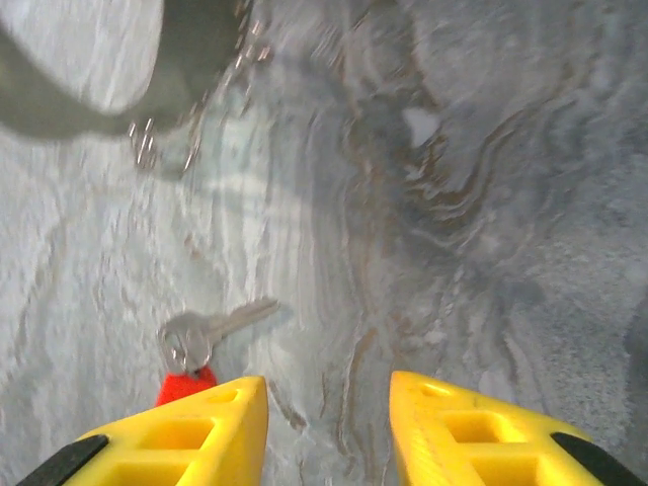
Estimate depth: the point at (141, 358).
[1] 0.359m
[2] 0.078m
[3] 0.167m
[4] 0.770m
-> [3]
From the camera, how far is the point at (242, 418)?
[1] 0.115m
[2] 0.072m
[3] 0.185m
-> [2]
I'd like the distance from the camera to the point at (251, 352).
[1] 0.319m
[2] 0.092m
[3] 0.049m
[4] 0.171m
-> [4]
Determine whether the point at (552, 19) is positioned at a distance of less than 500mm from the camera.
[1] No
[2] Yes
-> [2]
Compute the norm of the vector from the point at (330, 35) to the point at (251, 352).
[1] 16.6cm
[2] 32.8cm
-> [1]
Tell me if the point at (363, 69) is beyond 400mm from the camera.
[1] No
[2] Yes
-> [1]
